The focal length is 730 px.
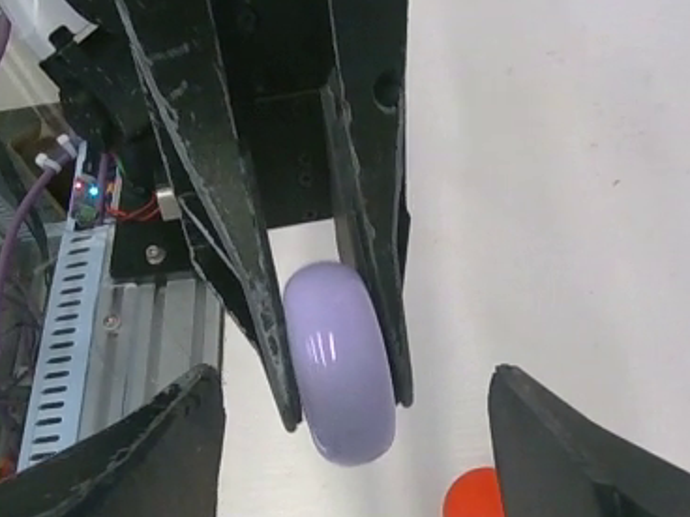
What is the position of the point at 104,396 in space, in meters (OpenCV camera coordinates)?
(-0.157, 0.090, 0.474)

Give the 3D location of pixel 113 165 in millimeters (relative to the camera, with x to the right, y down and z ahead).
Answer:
(-183, -73, 585)

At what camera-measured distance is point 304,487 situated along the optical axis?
0.42m

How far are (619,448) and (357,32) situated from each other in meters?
0.12

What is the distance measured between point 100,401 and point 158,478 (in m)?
0.40

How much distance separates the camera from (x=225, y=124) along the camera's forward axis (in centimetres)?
18.4

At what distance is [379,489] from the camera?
0.41 m

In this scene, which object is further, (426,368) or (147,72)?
(426,368)

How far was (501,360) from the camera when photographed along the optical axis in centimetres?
43.9

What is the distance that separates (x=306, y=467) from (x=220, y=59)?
0.30 metres

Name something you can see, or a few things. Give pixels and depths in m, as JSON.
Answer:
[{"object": "case", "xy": [340, 360], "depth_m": 0.163}]

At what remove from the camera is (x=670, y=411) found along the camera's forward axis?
405mm

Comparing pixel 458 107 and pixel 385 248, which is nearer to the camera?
pixel 385 248

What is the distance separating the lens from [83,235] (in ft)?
1.81

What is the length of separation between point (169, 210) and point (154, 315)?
0.07m

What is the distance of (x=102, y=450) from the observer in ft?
0.32

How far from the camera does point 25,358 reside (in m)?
0.52

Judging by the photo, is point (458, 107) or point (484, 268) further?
point (458, 107)
